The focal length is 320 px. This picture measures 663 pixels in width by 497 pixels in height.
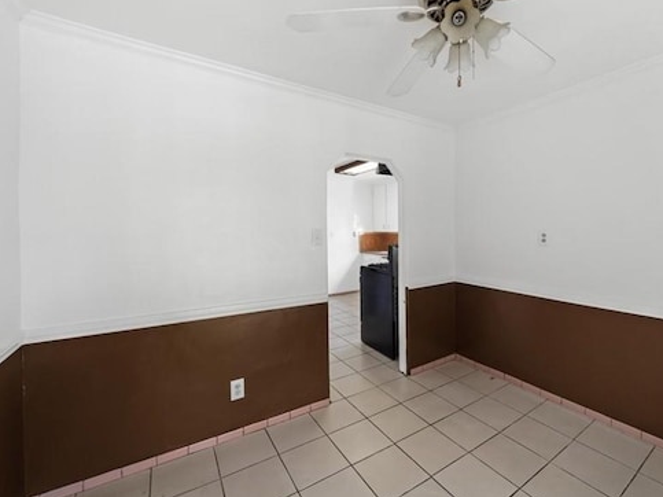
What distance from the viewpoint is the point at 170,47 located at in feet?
6.05

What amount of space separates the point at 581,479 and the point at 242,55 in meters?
3.02

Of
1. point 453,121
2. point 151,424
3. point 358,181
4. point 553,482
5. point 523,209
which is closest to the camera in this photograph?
point 553,482

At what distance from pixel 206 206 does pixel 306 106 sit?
39.1 inches

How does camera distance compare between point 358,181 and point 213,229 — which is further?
point 358,181

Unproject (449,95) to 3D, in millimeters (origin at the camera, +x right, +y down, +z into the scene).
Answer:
(914, -1171, 2250)

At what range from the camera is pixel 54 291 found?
175 cm

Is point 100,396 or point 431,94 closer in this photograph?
point 100,396

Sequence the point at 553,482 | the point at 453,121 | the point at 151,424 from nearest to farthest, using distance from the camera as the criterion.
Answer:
the point at 553,482
the point at 151,424
the point at 453,121

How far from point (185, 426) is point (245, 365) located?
0.44 meters

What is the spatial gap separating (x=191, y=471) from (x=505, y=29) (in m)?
2.65

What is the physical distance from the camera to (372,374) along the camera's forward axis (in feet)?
9.69

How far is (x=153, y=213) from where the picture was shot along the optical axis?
74.8 inches

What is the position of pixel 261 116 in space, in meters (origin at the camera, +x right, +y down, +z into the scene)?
(-0.44, -0.89, 2.13)

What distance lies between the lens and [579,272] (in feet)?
6.76

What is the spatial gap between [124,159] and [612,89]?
298cm

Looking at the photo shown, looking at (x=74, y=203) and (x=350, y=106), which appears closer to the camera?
(x=74, y=203)

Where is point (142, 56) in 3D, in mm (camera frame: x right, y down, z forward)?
(-1015, -1059, 1837)

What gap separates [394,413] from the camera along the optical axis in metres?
2.31

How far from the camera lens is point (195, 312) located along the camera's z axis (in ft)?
6.66

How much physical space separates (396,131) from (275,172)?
3.83 feet

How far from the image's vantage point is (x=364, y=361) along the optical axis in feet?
10.6

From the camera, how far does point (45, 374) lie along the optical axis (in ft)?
5.78
